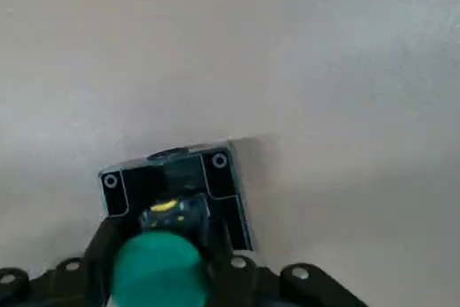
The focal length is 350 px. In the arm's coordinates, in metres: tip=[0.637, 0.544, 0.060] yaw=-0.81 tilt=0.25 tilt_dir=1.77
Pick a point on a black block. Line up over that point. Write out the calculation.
Black block: at (230, 206)
Where the gripper would land: (166, 229)
Gap right in the picture ≈ 0.027 m
Gap up in the picture ≈ 0.007 m
Picture right, in the arm's axes = (cos(yaw), sin(yaw)) = (cos(-0.81), sin(-0.81)) = (0.689, -0.724)
Picture up, in the arm's axes = (-sin(yaw), cos(yaw)) = (0.724, 0.689)
Move = gap right · picture right + gap up · picture up = 0.027 · (0.689, -0.724) + 0.007 · (0.724, 0.689) = (0.024, -0.015) m
New position = tip + move = (0.637, 0.544) + (0.024, -0.015) = (0.661, 0.529) m
Length of the move = √(0.024² + (-0.015)²) = 0.028 m
Lined up before the move (within 0.02 m)? 0.028 ≥ 0.02, so no
